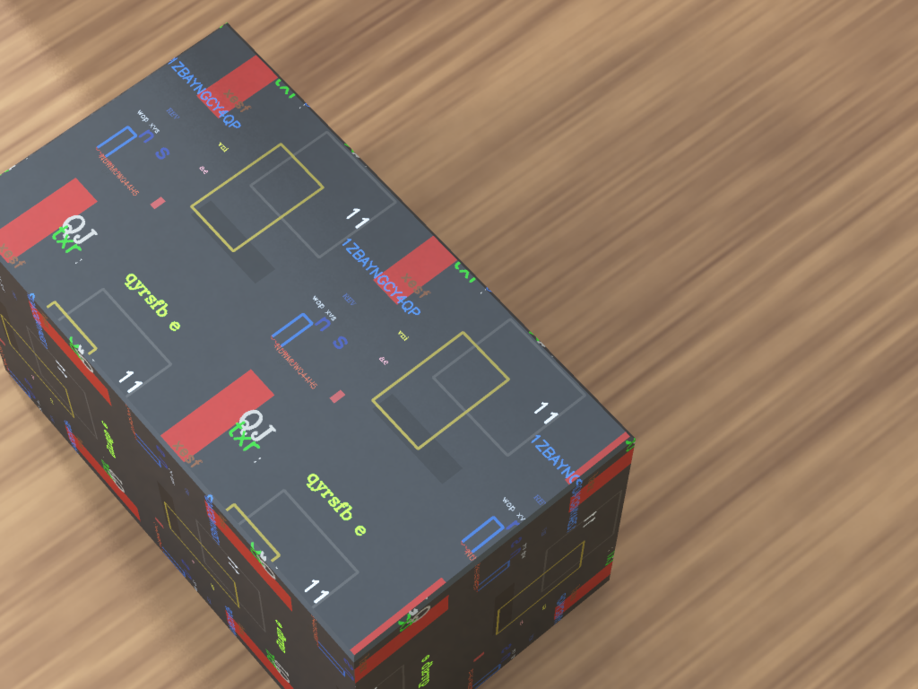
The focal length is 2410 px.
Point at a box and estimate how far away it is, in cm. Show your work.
Location: (301, 385)
Opposite edges: (78, 123), (528, 645)
Size in the image = √((528 − 78)² + (645 − 123)²) = 689 px
Actual size ≈ 14.0 cm
Distance = focal length × actual size / size in the image = 2410 × 14.0 / 689 = 49.0 cm
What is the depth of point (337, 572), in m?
0.435
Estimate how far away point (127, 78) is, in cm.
56.9
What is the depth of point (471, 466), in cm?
44.5
